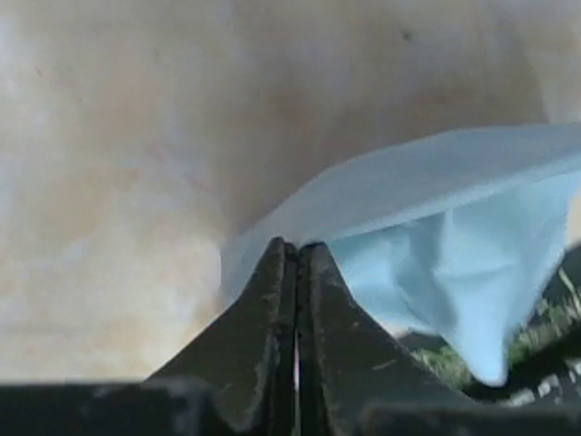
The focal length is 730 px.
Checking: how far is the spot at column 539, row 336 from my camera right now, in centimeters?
26.3 cm.
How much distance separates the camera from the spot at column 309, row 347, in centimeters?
9.3 cm.
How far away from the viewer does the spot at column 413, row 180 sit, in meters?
0.162 m.
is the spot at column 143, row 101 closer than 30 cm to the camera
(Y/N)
Y.
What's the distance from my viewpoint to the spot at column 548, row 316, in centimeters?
26.2 cm.
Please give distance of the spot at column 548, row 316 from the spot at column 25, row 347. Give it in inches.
6.9 in.
